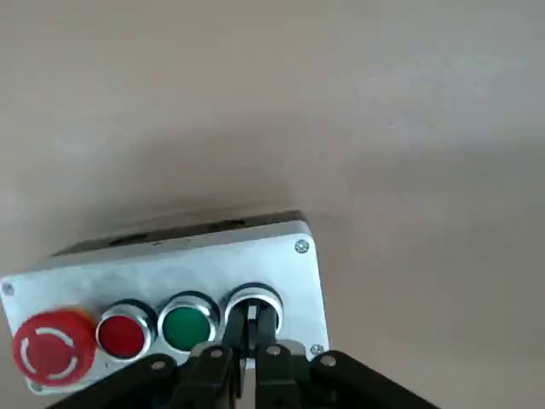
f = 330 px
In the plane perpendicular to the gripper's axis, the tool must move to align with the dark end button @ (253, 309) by 1 mm to the left and 7 mm up.
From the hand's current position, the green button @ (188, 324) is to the left.
